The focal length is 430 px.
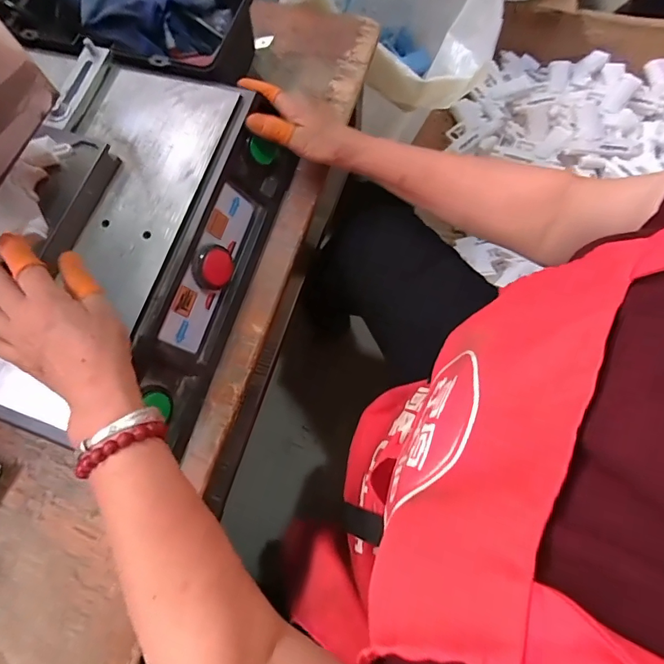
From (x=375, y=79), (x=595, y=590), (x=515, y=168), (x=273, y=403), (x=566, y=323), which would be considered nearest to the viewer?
(x=595, y=590)

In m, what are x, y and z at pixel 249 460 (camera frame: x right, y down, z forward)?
(-0.188, 0.277, 0.984)

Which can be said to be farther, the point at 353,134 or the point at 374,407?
the point at 374,407

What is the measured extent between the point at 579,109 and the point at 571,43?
204mm

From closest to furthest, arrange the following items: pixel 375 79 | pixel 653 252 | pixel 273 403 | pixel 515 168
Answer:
1. pixel 653 252
2. pixel 515 168
3. pixel 375 79
4. pixel 273 403

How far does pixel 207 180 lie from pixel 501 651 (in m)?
0.391

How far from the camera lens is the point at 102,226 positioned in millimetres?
384

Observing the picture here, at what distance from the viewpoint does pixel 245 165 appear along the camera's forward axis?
446mm

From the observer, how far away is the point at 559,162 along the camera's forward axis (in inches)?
34.93

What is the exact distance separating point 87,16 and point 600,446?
0.575m

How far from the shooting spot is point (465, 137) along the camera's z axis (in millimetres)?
929

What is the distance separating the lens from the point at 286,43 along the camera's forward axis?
1.721 feet

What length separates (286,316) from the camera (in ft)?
2.090

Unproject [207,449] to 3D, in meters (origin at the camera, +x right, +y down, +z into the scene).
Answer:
(-0.121, 0.110, 0.420)

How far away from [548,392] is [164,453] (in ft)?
0.795

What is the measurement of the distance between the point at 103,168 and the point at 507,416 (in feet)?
1.298

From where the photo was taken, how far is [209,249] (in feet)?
1.333

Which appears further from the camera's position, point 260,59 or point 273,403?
point 273,403

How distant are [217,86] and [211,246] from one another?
0.561ft

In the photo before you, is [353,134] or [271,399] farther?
[271,399]

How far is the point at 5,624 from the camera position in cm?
38.8

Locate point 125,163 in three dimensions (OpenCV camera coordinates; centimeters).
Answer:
(-20.6, -16.8, 39.8)

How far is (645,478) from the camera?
0.595 feet
